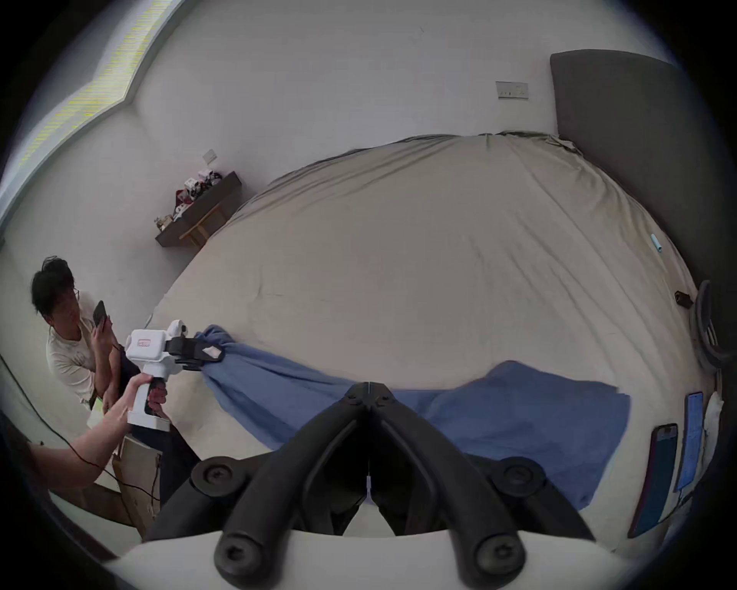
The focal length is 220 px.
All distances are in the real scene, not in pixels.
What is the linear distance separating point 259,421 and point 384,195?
0.639 metres

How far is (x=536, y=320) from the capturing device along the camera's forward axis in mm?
245

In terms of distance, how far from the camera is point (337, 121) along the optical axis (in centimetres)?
103.9

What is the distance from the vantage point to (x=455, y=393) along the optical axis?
0.737 feet

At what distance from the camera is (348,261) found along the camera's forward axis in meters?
0.457

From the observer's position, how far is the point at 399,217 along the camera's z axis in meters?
0.508

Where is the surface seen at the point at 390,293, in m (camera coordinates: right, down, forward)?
(0.037, -0.003, 0.364)

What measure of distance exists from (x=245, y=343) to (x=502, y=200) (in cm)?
66.8

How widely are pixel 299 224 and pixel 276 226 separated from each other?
135 millimetres

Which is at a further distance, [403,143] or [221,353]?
[403,143]

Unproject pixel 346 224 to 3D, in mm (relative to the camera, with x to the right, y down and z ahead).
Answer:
(-60, -189, 564)

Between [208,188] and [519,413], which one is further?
[208,188]

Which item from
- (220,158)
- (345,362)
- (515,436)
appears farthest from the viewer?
(220,158)

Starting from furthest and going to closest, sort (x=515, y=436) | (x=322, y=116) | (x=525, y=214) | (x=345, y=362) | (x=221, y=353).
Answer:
(x=322, y=116) > (x=525, y=214) > (x=221, y=353) > (x=345, y=362) > (x=515, y=436)

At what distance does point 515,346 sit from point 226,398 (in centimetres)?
44.0

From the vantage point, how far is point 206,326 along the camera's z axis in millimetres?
493

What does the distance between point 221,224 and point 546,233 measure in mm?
1995

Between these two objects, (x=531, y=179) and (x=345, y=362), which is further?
(x=531, y=179)

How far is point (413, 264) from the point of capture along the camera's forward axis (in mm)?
391

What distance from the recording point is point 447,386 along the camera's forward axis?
23.9 cm

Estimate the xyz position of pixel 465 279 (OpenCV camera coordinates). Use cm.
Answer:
(15.8, -2.6, 33.1)

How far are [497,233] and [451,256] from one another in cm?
11.5

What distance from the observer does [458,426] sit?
198 mm
